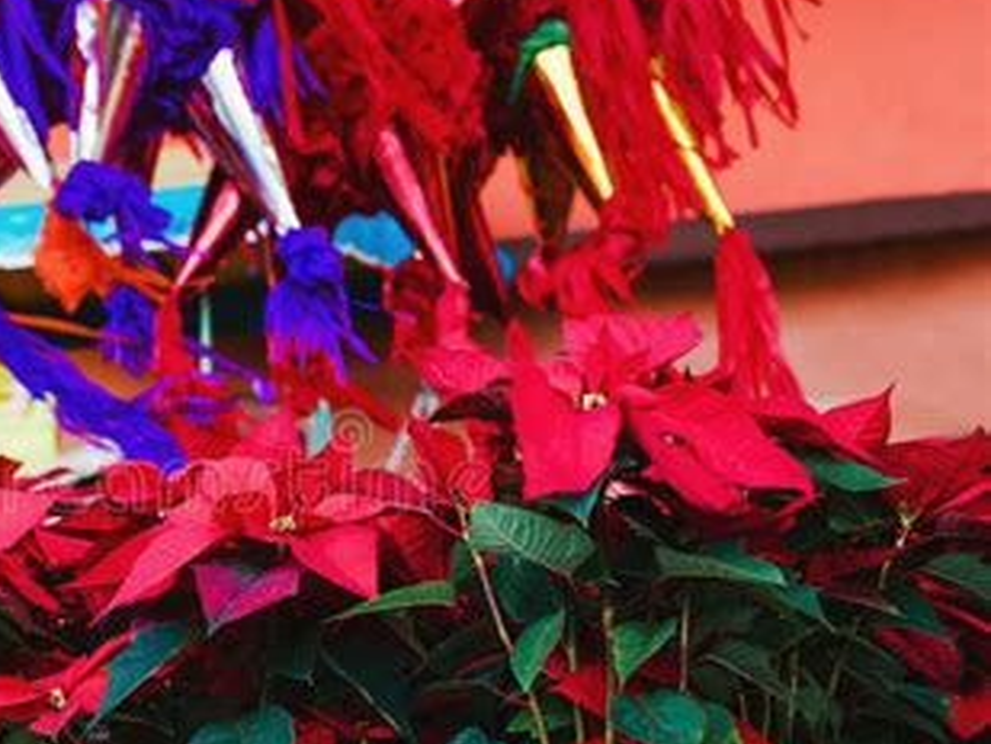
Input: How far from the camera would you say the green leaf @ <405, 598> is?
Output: 7.7ft
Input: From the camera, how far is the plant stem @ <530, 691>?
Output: 7.7ft
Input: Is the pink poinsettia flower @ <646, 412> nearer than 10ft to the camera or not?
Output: yes
